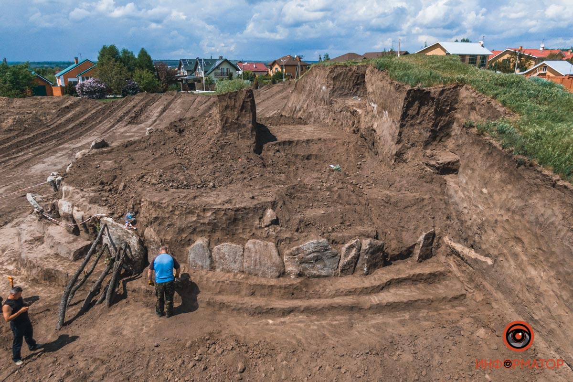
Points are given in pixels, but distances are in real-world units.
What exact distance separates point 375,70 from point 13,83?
3130 cm

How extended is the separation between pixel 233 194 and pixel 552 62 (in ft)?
122

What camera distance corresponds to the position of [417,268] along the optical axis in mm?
6992

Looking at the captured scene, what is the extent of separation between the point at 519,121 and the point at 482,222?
2.17 metres

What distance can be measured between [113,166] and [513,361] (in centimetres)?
995

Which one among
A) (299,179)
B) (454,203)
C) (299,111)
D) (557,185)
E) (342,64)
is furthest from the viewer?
(299,111)

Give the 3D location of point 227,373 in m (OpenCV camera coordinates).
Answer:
(-0.89, 2.76, 5.18)

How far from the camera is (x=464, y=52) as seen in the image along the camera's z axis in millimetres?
26766

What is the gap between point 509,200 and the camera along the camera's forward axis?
6031 mm

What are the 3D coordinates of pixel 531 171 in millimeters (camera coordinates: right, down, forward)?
(4100, -331, 5738)

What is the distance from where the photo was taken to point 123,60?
4550 centimetres

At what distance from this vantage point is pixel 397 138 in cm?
881

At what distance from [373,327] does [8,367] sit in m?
5.84

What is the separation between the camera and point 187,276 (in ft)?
21.9

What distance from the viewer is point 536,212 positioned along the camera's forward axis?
550 centimetres

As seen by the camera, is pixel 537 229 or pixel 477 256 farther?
pixel 477 256

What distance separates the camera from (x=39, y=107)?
2228 cm

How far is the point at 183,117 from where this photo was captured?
22594mm

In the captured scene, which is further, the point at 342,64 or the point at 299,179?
the point at 342,64

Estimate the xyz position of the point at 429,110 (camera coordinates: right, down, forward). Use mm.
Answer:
(3423, -1932, 8242)

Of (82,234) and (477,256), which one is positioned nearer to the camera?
(477,256)

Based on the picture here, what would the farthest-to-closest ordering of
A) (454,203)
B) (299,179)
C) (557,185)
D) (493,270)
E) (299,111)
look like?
1. (299,111)
2. (299,179)
3. (454,203)
4. (493,270)
5. (557,185)

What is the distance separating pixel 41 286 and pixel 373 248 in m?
6.99
